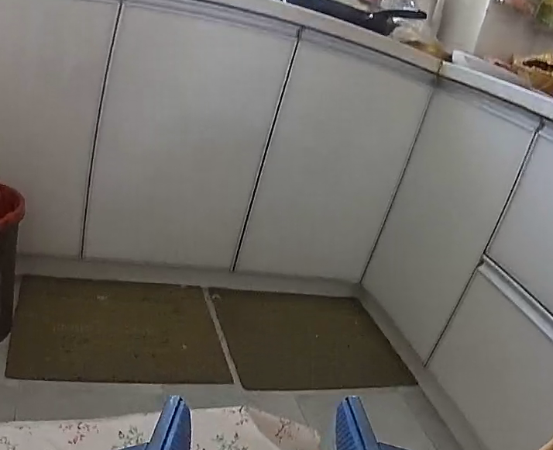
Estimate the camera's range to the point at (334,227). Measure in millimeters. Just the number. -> 1328
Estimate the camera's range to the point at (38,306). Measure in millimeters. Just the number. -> 1037
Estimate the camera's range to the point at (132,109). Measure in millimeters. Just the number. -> 1017
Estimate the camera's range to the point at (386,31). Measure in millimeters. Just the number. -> 1241
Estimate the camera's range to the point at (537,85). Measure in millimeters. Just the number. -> 1223
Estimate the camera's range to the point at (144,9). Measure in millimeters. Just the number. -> 925
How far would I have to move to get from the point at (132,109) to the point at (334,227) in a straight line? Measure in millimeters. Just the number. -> 632
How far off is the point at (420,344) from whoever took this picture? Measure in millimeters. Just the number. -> 1150
